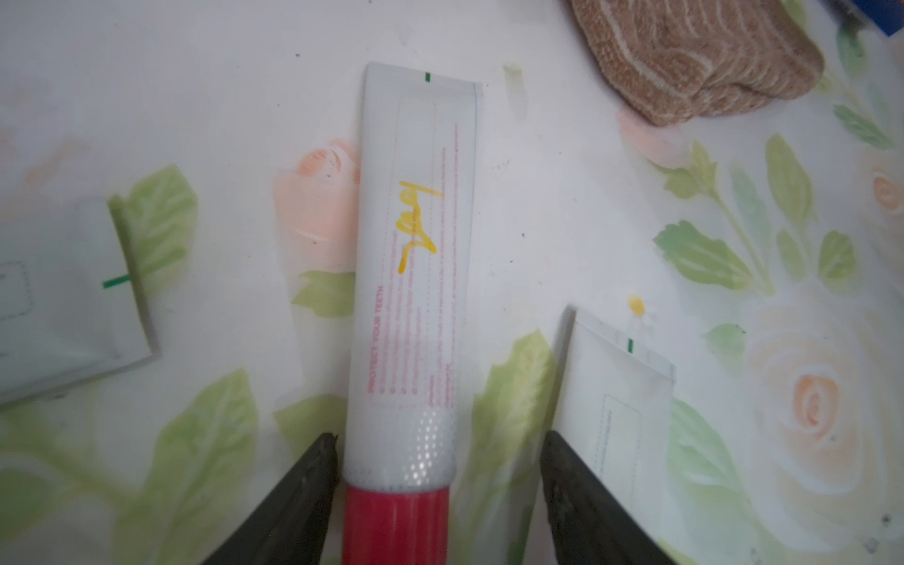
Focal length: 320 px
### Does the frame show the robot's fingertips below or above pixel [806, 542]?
above

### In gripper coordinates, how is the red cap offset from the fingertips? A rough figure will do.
0.01 m to the left / 0.00 m down / 0.02 m back

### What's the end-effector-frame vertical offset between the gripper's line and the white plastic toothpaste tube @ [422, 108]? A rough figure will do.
0.09 m up

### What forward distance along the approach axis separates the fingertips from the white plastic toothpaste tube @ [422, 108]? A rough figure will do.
around 0.07 m

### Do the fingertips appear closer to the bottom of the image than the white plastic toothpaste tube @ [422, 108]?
yes

